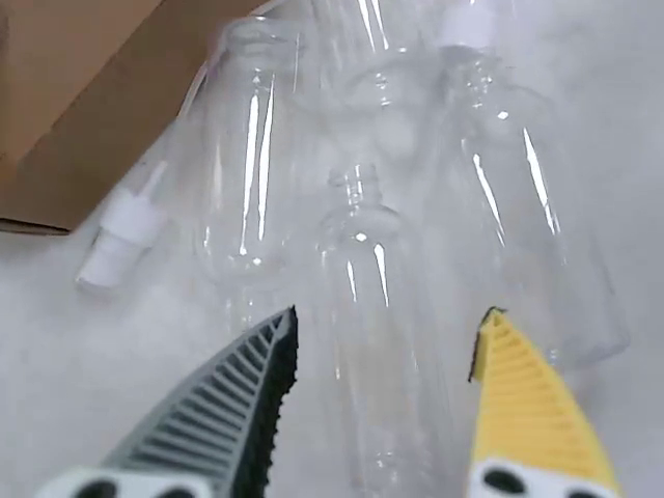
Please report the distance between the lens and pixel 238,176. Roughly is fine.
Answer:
Its depth is about 212 millimeters.
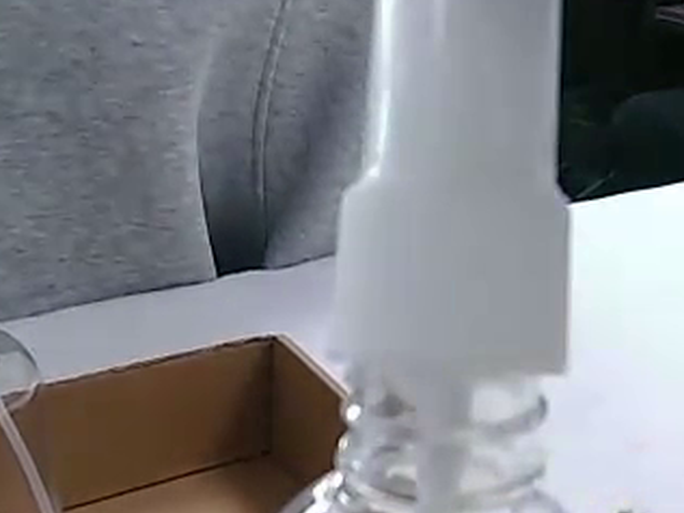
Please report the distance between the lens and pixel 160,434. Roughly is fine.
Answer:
Its depth is about 390 millimeters.
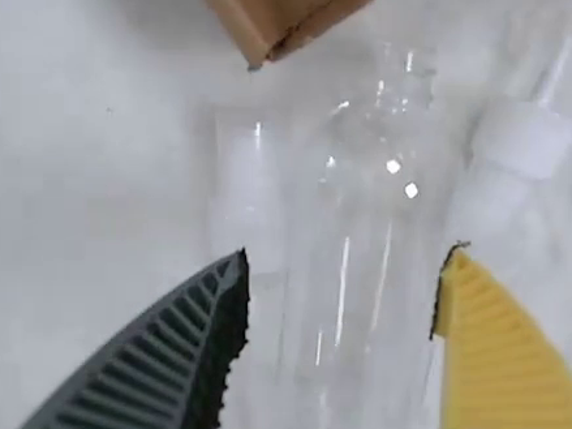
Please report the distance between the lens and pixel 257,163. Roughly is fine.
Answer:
Its depth is about 175 millimeters.
